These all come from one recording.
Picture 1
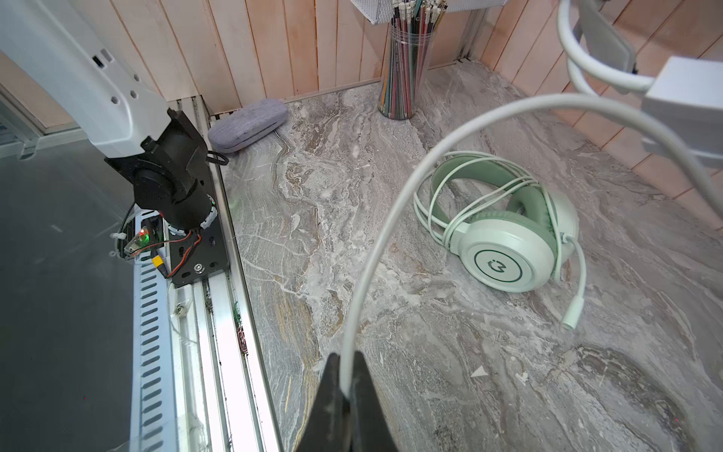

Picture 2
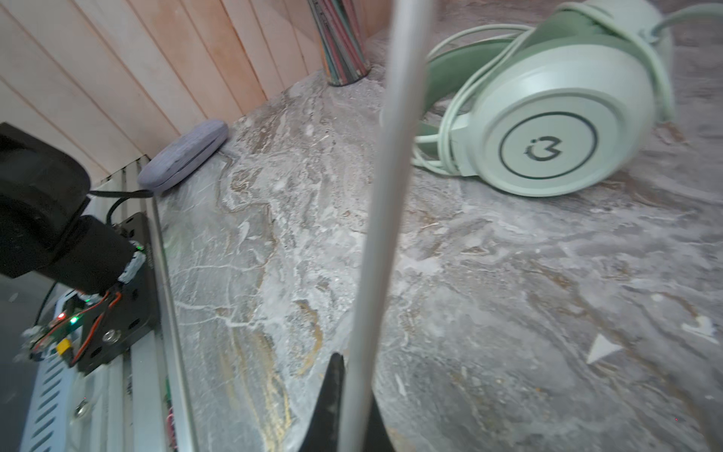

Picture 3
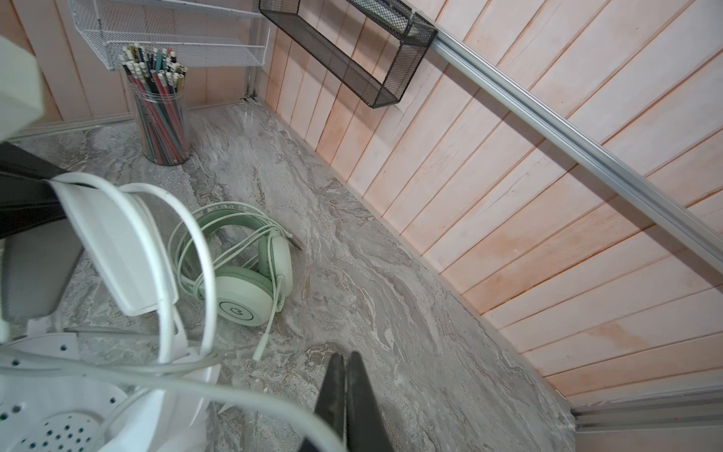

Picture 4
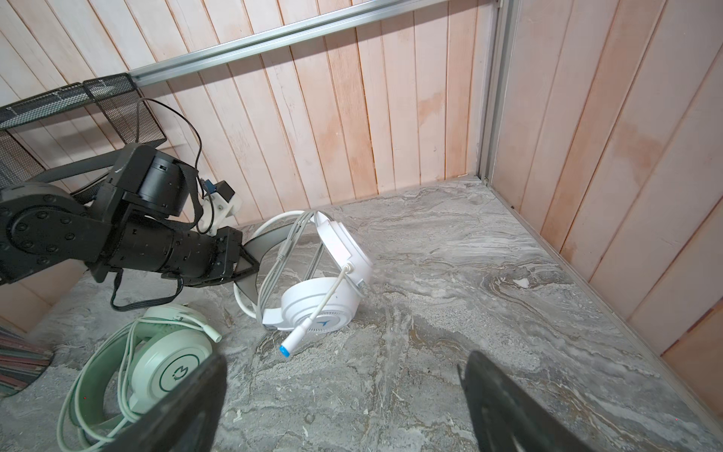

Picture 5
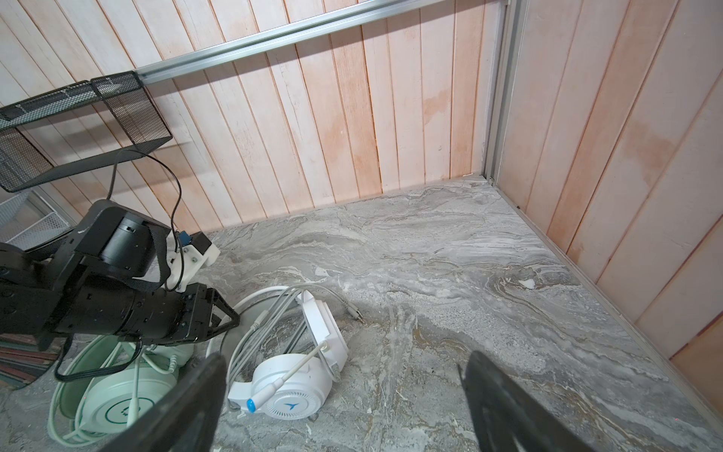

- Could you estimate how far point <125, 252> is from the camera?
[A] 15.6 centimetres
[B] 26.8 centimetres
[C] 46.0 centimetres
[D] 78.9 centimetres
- [B] 26.8 centimetres
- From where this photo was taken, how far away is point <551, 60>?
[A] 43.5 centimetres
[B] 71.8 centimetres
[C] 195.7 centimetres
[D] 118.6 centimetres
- [A] 43.5 centimetres
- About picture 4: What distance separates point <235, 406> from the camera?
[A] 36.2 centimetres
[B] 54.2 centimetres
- [A] 36.2 centimetres
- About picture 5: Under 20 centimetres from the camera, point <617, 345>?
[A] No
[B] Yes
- [A] No
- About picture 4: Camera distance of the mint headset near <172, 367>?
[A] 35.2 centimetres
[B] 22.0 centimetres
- [A] 35.2 centimetres
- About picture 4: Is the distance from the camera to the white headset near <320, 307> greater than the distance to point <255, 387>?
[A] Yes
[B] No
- [B] No
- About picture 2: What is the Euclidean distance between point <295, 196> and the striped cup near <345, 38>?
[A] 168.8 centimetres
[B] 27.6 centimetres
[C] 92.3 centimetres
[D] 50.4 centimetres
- [B] 27.6 centimetres
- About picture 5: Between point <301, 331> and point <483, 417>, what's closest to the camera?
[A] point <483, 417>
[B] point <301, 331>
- [A] point <483, 417>
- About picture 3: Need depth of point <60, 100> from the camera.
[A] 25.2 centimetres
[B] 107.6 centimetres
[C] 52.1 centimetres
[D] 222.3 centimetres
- [C] 52.1 centimetres
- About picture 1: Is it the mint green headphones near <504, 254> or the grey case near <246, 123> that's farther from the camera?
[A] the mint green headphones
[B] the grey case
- [B] the grey case
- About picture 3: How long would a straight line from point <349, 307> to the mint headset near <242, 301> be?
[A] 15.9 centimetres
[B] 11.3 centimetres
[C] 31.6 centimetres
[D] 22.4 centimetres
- [D] 22.4 centimetres
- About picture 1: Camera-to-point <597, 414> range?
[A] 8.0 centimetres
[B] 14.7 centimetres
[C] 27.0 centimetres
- [C] 27.0 centimetres
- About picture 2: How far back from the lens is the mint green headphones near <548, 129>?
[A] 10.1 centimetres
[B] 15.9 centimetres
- [B] 15.9 centimetres
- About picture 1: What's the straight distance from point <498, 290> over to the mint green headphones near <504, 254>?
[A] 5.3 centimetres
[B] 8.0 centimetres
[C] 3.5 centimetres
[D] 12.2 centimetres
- [B] 8.0 centimetres
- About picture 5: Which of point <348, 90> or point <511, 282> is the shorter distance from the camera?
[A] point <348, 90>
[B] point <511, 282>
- [B] point <511, 282>
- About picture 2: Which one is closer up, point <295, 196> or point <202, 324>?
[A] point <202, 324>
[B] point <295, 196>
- [A] point <202, 324>
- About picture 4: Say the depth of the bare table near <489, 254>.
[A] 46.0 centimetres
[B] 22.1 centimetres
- [A] 46.0 centimetres
